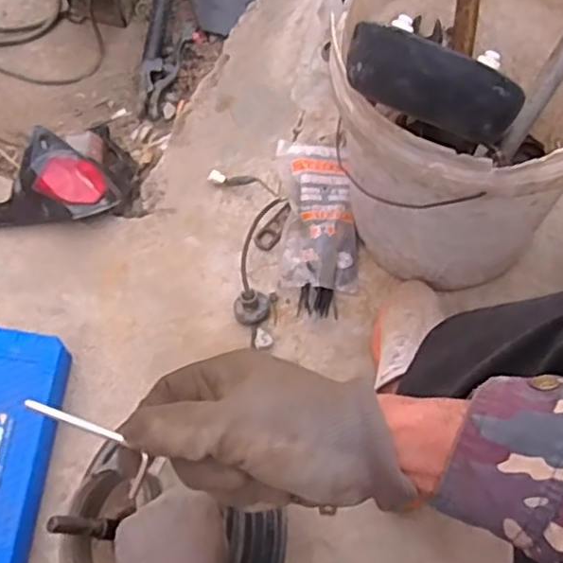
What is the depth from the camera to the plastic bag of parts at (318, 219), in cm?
97.7
